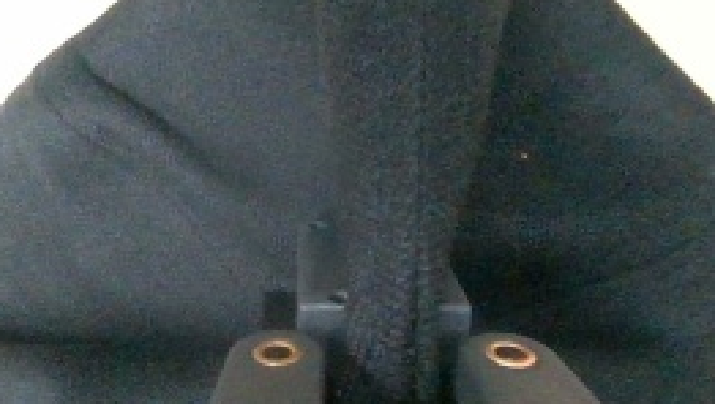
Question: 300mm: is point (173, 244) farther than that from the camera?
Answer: No

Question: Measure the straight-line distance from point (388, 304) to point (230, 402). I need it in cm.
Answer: 2.8cm

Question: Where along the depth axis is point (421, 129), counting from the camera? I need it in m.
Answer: 0.089m

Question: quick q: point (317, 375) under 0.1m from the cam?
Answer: Yes

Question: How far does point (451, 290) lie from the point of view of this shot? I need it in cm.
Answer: 8.8cm

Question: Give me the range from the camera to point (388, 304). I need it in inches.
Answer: 3.3in

